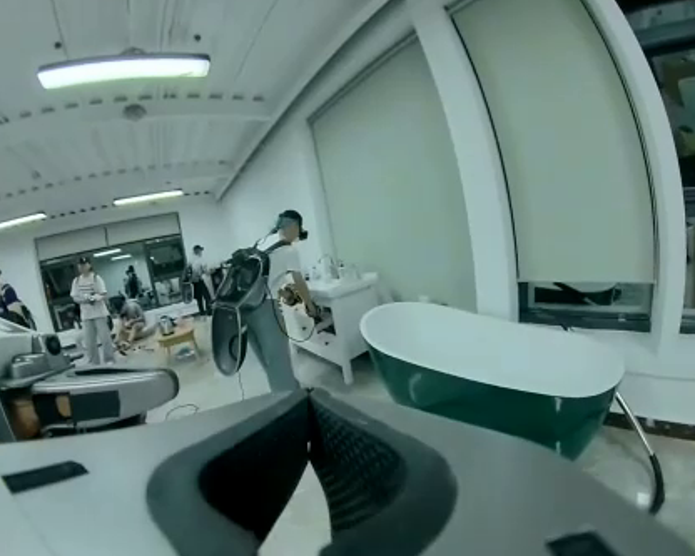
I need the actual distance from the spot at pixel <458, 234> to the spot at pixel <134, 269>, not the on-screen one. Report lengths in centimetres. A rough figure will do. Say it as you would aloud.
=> five hundred eighteen centimetres
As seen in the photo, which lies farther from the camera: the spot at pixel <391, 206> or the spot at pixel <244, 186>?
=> the spot at pixel <244, 186>
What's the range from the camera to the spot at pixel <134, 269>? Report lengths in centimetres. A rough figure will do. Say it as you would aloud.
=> three hundred seventy-eight centimetres
